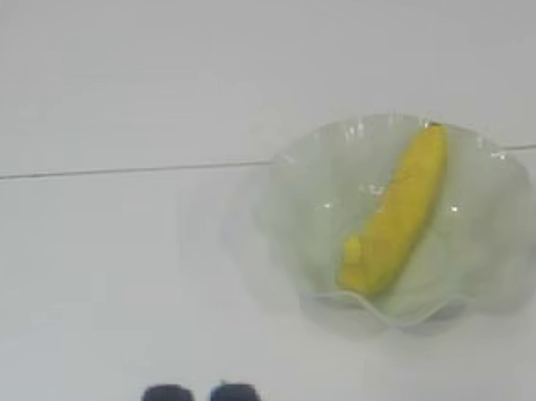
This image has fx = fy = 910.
### If you stood in front of the camera looking at it, would the plate near (479, 252) be on your right?
[A] no [B] yes
[A] no

### If someone accidentally deleted half the image and the yellow banana vanished, which half went, right or left?
[A] right [B] left
[A] right

